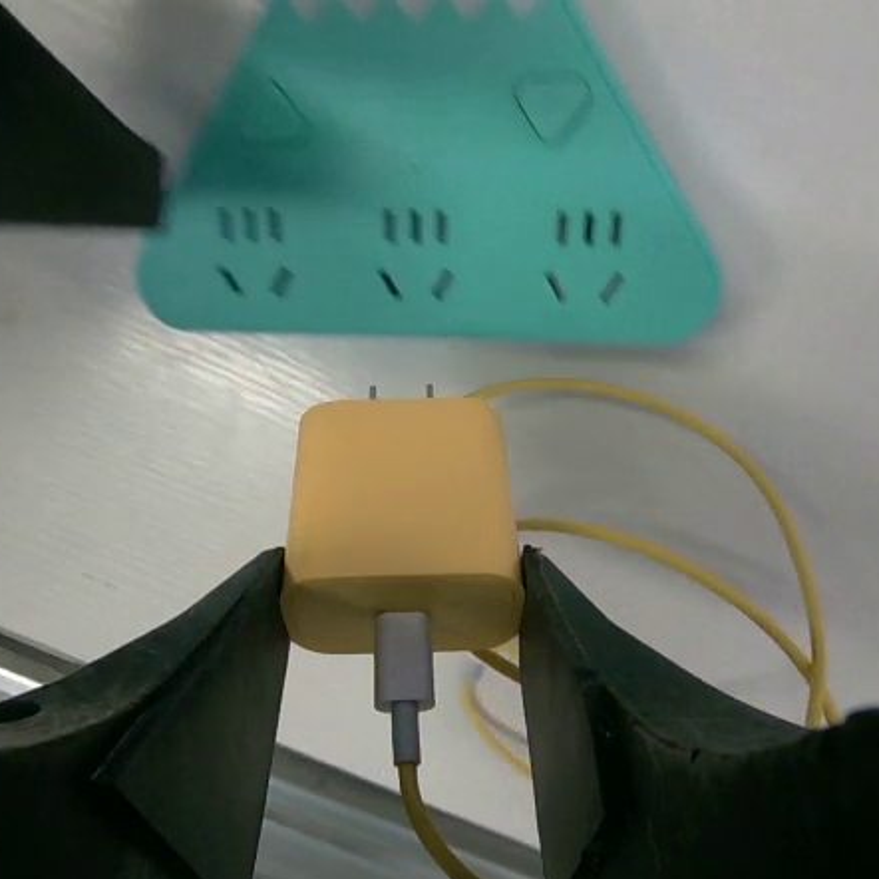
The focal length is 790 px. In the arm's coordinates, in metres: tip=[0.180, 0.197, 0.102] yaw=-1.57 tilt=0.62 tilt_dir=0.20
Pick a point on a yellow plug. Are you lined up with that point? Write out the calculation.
Yellow plug: pixel (400, 527)
Going straight down, the gripper lands at: (403, 570)
Offset right in the picture: about 0.001 m
Offset up in the picture: about 0.013 m
Picture right, in the arm's axes = (cos(yaw), sin(yaw)) = (cos(-1.57), sin(-1.57)) = (0.001, -1.000)
Picture up, in the arm's axes = (-sin(yaw), cos(yaw)) = (1.000, 0.001)
Move = offset right * picture right + offset up * picture up = 0.001 * (0.001, -1.000) + 0.013 * (1.000, 0.001) = (0.013, -0.001) m
New position = tip + move = (0.180, 0.197) + (0.013, -0.001) = (0.193, 0.196) m
Distance to move = sqrt(0.013^2 + (-0.001)^2) = 0.013 m
Lined up (within 0.02 m)? 0.013 < 0.02, so yes
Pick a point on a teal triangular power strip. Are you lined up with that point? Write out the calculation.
Teal triangular power strip: pixel (444, 174)
Going straight down, the gripper lands at: (403, 570)
Offset right in the picture: about -0.001 m
Offset up in the picture: about 0.077 m
Picture right, in the arm's axes = (cos(yaw), sin(yaw)) = (cos(-1.57), sin(-1.57)) = (0.001, -1.000)
Picture up, in the arm's axes = (-sin(yaw), cos(yaw)) = (1.000, 0.001)
Move = offset right * picture right + offset up * picture up = -0.001 * (0.001, -1.000) + 0.077 * (1.000, 0.001) = (0.077, 0.001) m
New position = tip + move = (0.180, 0.197) + (0.077, 0.001) = (0.257, 0.198) m
Distance to move = sqrt(0.077^2 + 0.001^2) = 0.077 m
Lined up (within 0.02 m)? 0.077 >= 0.02, so no
